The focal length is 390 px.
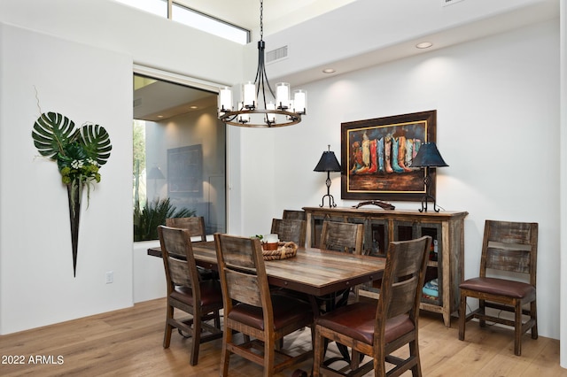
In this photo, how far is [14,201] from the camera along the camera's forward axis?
3621 mm

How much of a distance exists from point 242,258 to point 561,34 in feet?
9.44

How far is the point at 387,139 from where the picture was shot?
4.49m

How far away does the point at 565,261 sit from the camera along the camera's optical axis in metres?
2.91

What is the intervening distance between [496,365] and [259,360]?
1775 mm

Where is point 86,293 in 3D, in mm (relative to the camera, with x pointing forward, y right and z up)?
(4047, -2023, -1078)

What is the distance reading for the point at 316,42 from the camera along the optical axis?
475cm

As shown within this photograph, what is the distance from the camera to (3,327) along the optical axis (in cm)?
353

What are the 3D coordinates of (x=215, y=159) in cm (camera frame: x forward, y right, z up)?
(563, -97, 41)

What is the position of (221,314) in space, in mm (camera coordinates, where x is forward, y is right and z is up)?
(4082, -647, -1307)

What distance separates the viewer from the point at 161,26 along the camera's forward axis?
4770 millimetres

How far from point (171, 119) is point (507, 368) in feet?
14.4

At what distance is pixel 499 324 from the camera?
3.70 metres

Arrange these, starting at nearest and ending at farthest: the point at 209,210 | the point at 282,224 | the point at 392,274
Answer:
the point at 392,274
the point at 282,224
the point at 209,210

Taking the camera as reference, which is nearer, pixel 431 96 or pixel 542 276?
pixel 542 276

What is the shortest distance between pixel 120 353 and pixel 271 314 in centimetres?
153

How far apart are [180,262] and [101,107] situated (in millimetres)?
2235

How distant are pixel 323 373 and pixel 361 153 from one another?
9.65ft

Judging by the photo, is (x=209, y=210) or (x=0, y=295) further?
(x=209, y=210)

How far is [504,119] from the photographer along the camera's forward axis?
368cm

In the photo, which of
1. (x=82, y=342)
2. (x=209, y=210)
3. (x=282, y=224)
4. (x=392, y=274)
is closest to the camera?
(x=392, y=274)

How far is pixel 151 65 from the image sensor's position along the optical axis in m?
4.71

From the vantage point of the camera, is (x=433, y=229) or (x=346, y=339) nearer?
(x=346, y=339)
